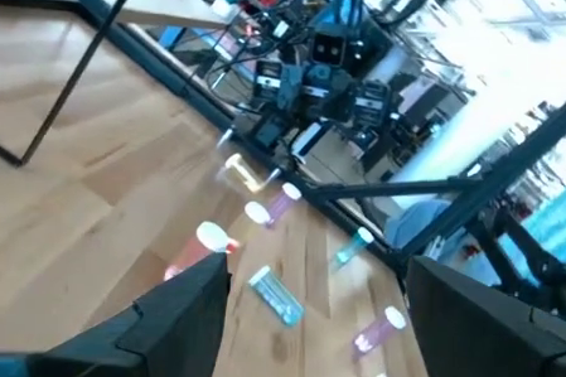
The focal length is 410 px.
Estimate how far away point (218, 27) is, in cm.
59.2
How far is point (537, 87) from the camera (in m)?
3.534
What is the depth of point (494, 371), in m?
0.071
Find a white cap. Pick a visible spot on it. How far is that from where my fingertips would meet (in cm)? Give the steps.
Where the fingertips would meet: pixel (326, 275), depth ≈ 11.0 cm
White cap: pixel (212, 236), depth ≈ 32.1 cm
Forward = object depth - fingertip depth = 32.1 - 11.0 = 21.1 cm
Right of the fingertips ≈ -7.0 cm
Down from the fingertips ≈ 0.7 cm
Total distance = sqrt(forward^2 + right^2 + down^2) = sqrt(21.1^2 + (-7.0)^2 + 0.7^2) = 22.2 cm
